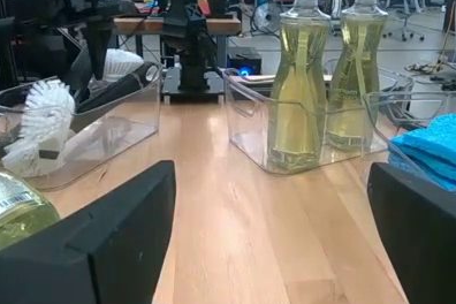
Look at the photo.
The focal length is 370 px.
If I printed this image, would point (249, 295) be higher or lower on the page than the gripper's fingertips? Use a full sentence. Point (249, 295) is lower in the image.
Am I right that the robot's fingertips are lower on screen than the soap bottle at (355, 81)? Yes.
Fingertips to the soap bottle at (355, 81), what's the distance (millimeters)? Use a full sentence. Distance from the claw tips to the soap bottle at (355, 81) is estimated at 447 millimeters.
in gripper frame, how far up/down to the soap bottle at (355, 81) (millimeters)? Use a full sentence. In the gripper's frame, the vertical correction needed to align with the soap bottle at (355, 81) is 72 millimeters down.
